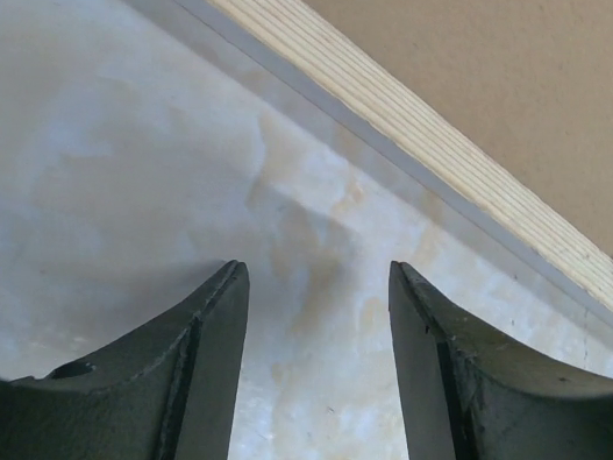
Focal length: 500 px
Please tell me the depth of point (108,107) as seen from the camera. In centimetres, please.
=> 13.3 cm
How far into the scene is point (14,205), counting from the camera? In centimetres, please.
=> 13.1 cm
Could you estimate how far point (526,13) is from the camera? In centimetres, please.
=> 15.4 cm
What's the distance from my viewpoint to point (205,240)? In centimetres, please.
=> 14.9 cm
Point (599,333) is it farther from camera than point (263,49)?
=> yes
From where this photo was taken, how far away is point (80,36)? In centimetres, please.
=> 12.8 cm
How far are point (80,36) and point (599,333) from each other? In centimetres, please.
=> 21.9 cm
